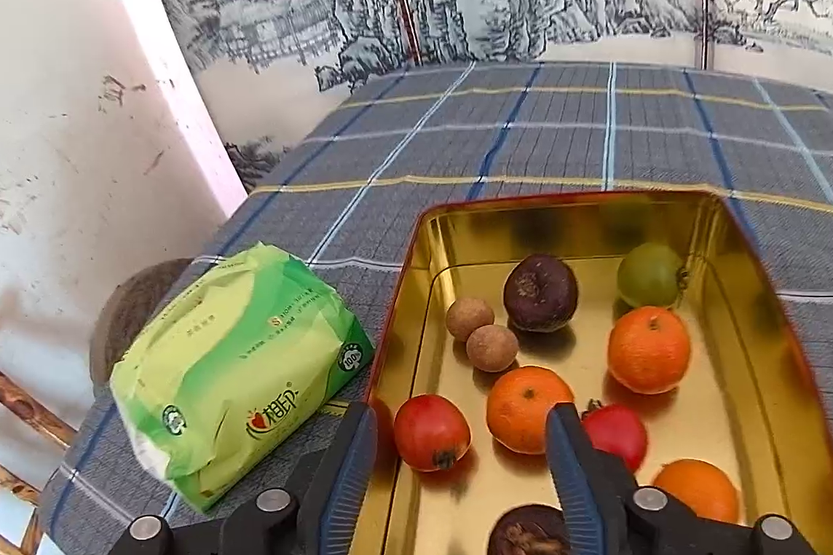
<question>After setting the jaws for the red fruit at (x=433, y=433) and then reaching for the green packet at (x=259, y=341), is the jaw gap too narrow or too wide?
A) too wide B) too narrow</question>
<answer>B</answer>
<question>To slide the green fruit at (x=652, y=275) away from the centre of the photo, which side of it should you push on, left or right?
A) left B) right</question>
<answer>A</answer>
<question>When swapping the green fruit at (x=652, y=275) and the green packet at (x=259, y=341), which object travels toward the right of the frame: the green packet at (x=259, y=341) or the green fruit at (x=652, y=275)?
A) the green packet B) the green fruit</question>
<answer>A</answer>
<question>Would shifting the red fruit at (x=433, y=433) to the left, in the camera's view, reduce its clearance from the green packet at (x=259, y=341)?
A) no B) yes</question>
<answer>B</answer>
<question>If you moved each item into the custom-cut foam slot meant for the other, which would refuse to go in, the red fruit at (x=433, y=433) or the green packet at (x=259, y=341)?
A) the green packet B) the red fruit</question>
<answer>A</answer>
